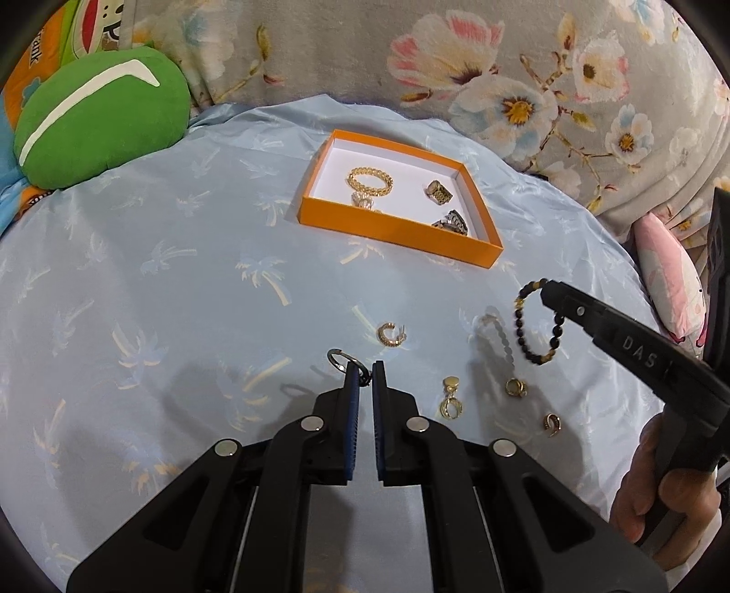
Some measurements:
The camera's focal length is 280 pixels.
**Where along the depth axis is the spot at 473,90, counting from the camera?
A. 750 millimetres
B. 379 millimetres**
B.

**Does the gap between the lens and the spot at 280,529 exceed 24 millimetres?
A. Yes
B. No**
A.

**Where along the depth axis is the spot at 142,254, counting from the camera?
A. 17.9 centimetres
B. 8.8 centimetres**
A.

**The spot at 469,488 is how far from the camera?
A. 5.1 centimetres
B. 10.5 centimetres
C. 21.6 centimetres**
A.

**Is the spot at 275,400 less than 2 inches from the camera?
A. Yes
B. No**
B.

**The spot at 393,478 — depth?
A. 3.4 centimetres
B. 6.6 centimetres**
B.

